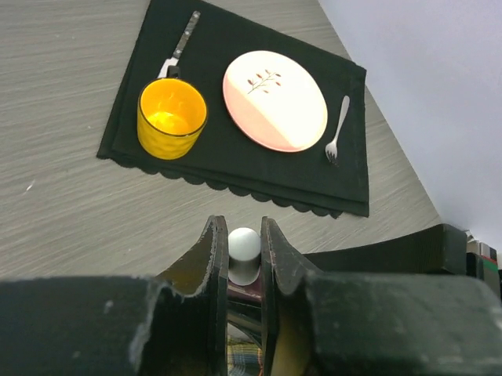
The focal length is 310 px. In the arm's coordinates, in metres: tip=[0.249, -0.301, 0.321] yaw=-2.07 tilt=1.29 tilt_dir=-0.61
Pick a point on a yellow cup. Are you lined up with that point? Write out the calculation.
Yellow cup: at (171, 106)
Spot straight below the gripper: (162, 284)
Error right in the picture ≈ -0.020 m, after correcting for the viewing angle (in raw pixels, the point is right of the landing spot)
Error up in the picture ≈ 0.246 m
Picture right, in the arm's axes = (cos(yaw), sin(yaw)) = (cos(-2.07), sin(-2.07)) = (-0.479, -0.878)
Picture up, in the arm's axes = (-sin(yaw), cos(yaw)) = (0.878, -0.479)
Move = error right · picture right + error up · picture up = -0.020 · (-0.479, -0.878) + 0.246 · (0.878, -0.479) = (0.226, -0.100) m
Goal = tip + move = (0.249, -0.301) + (0.226, -0.100) = (0.475, -0.401) m
Length of the move = √(0.226² + (-0.100)²) = 0.247 m
Lined up (within 0.02 m)? 0.247 ≥ 0.02, so no
